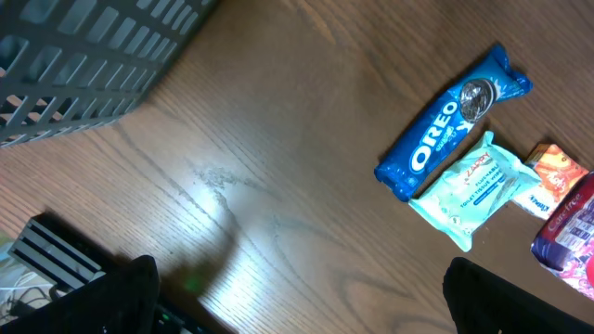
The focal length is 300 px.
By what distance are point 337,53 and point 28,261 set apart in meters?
0.447

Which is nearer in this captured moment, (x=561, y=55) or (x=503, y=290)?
(x=503, y=290)

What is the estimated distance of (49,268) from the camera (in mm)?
363

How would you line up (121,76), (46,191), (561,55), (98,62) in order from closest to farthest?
1. (98,62)
2. (121,76)
3. (561,55)
4. (46,191)

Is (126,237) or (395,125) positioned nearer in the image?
(395,125)

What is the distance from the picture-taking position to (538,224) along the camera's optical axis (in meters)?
0.373

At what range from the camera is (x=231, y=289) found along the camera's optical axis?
0.391 metres

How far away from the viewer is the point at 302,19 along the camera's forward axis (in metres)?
0.343

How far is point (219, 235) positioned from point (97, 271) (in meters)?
0.152

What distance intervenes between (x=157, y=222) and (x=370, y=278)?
0.282 meters

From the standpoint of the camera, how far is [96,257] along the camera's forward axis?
37.5cm

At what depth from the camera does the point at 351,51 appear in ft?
1.139

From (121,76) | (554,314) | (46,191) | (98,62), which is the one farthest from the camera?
(46,191)

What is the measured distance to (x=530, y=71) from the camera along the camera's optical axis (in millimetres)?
347

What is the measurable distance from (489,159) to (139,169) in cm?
40.7

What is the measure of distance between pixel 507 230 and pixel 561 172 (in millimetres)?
91

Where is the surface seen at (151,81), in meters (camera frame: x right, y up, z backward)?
(-0.157, 0.092, -0.319)

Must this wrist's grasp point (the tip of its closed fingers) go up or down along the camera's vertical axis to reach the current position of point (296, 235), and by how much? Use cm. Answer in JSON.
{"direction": "down", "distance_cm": 5.1}

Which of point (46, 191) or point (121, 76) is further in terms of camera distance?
point (46, 191)

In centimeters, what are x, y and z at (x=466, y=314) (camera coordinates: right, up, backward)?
(4.8, -4.2, -8.6)

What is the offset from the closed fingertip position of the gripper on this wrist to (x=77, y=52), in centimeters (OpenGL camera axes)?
(-13.6, 10.5, -8.9)

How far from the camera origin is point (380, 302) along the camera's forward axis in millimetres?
391

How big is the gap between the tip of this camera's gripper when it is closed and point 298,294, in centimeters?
32.4

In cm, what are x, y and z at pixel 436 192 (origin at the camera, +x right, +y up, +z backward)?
(15.8, -2.9, -34.6)

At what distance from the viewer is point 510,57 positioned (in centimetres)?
34.5

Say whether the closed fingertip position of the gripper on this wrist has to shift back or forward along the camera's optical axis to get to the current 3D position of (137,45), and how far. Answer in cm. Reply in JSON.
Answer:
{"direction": "forward", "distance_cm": 14.5}

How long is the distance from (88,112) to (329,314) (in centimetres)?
35.3
